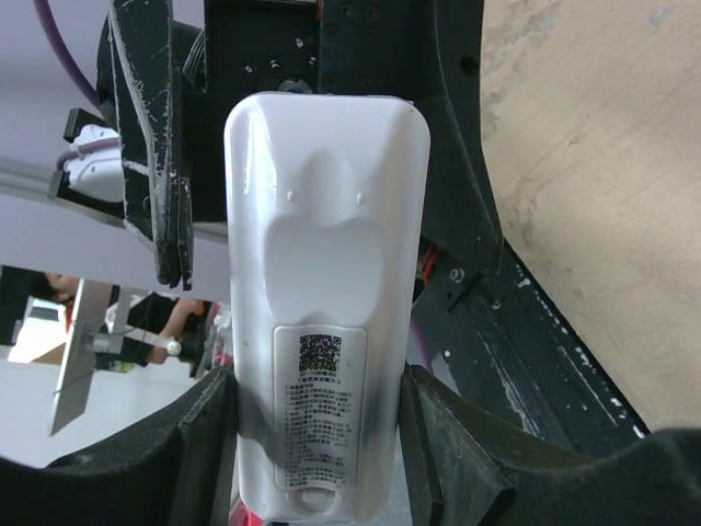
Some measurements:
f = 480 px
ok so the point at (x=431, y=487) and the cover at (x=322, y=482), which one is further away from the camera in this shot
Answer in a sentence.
It's the cover at (x=322, y=482).
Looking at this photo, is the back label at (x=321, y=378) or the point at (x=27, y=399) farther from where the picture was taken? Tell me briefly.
Probably the point at (x=27, y=399).
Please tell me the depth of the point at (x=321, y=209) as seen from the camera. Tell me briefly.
Looks like 11.1 cm.
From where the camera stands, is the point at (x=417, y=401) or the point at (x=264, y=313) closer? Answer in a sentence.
That would be the point at (x=417, y=401).
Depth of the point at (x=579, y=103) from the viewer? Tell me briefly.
Looks like 36.1 cm.
